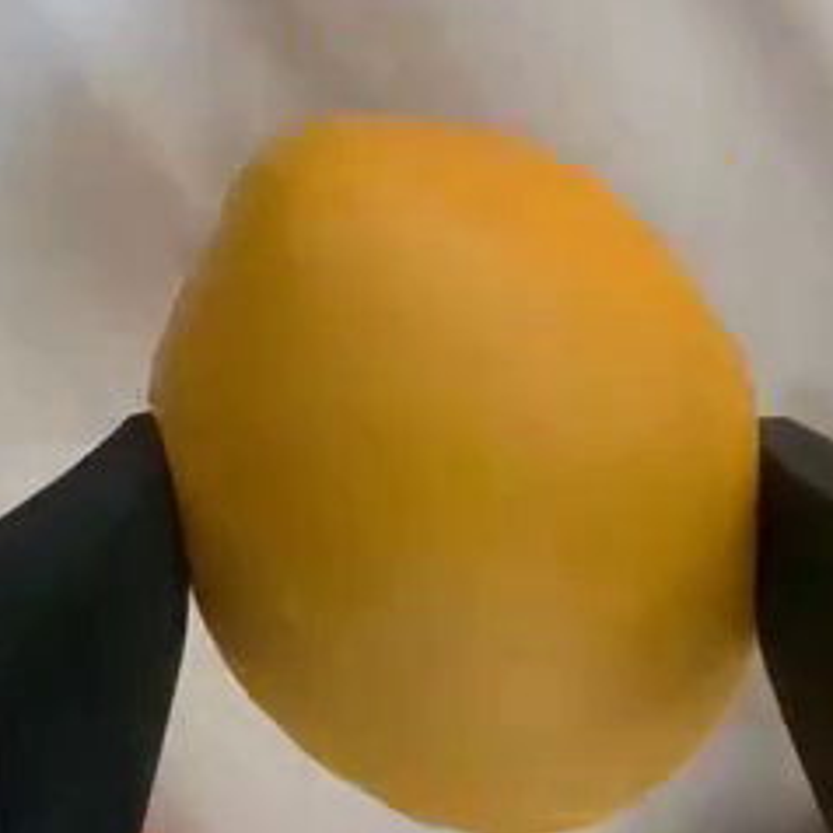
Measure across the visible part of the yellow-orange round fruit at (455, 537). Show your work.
Actual span ≈ 6.3 cm
Endpoints: (455, 124), (455, 827)
Span in pixels = 827 - 124 = 703 px
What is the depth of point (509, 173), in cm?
10.0
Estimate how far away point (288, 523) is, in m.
0.095
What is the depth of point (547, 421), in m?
0.091
